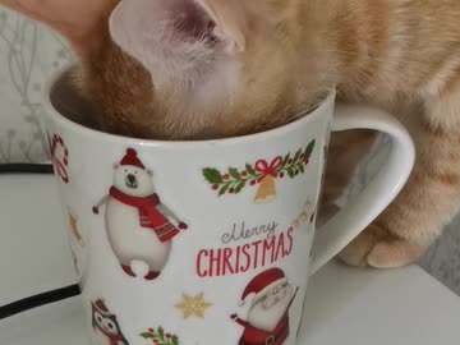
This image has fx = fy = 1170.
Operator: I'm curious how long the mug rim is. A rough figure will do.
Robot: 10 cm
Operator: Distance of the mug rim from the lens? A rough figure will do.
Robot: 36 cm
